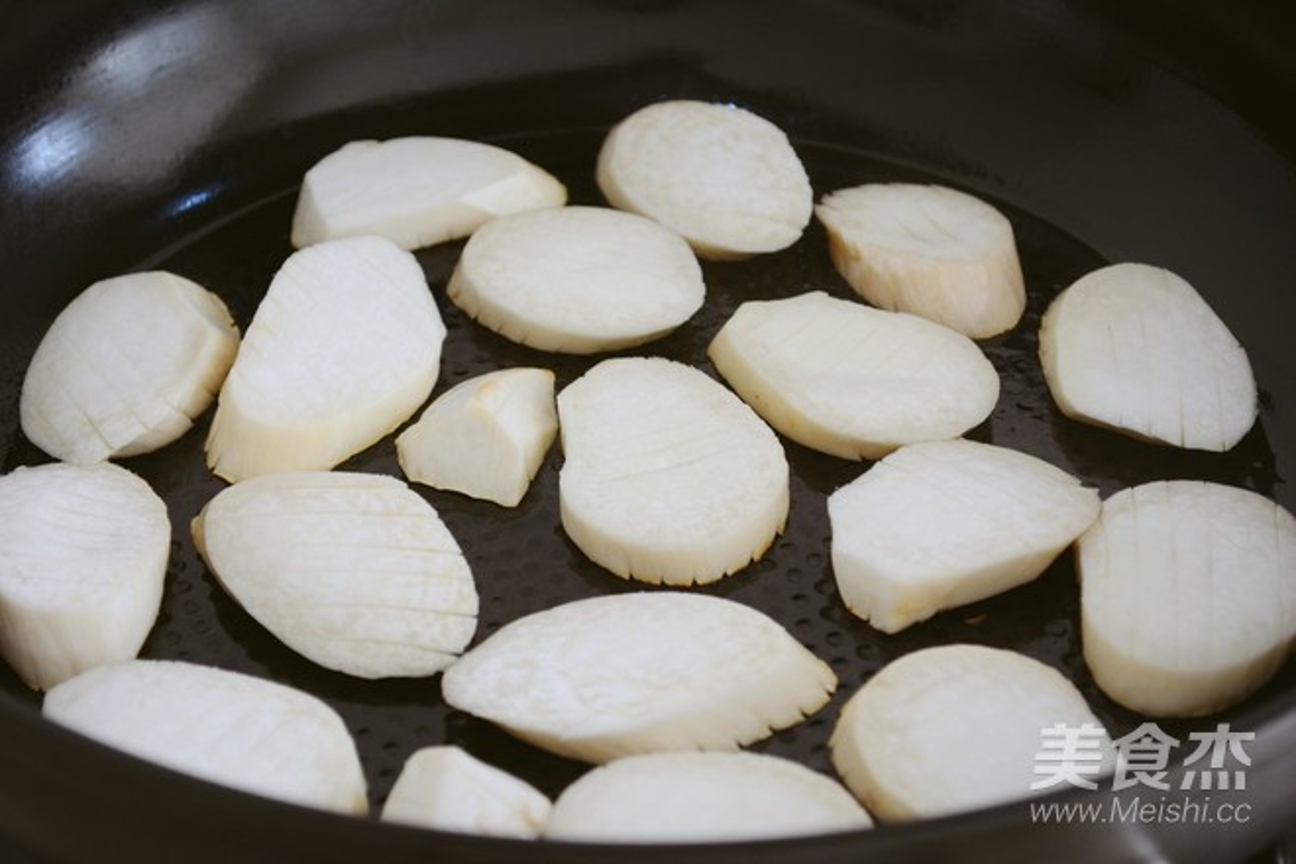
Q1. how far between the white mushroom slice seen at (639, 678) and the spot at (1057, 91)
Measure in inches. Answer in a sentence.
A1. The distance of the white mushroom slice seen at (639, 678) from the spot at (1057, 91) is about 7.6 inches.

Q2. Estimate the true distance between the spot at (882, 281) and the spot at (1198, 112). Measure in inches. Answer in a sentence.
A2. The distance from the spot at (882, 281) to the spot at (1198, 112) is 3.2 inches.

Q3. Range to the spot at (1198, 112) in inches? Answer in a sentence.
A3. The camera sees the spot at (1198, 112) at a depth of 20.3 inches.

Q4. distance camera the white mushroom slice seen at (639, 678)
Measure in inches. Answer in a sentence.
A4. The estimated depth of the white mushroom slice seen at (639, 678) from the camera is 15.9 inches.

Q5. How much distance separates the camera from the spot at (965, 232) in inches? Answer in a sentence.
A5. The estimated depth of the spot at (965, 232) from the camera is 19.6 inches.

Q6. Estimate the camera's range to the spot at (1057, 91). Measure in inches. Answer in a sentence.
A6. The distance between the camera and the spot at (1057, 91) comes out to 20.9 inches.

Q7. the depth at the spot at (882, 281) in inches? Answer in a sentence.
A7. The estimated depth of the spot at (882, 281) from the camera is 19.4 inches.

